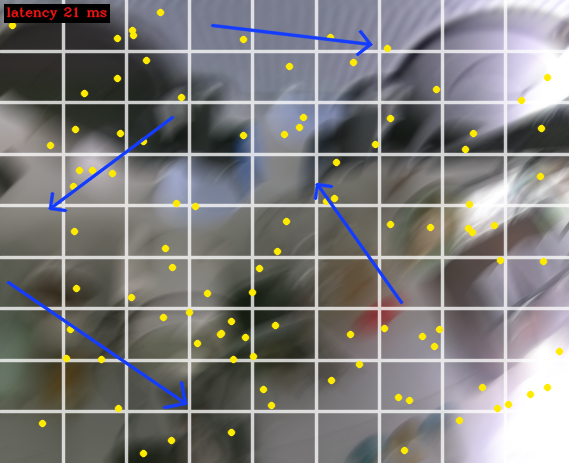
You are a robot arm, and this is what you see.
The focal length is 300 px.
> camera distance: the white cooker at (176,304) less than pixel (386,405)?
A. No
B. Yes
B.
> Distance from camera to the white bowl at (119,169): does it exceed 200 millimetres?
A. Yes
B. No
A.
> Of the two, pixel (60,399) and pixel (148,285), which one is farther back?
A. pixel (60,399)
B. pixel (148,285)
A.
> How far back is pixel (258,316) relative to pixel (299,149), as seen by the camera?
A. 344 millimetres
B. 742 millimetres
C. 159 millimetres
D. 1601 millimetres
C.
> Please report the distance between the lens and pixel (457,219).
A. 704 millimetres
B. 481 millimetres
B.
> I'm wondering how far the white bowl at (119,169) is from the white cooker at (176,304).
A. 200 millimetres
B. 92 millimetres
A.
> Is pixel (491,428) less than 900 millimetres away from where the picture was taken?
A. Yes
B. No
A.
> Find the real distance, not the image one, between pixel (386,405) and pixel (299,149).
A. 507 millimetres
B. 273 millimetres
A.
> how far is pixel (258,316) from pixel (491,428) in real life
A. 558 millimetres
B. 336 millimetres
A.
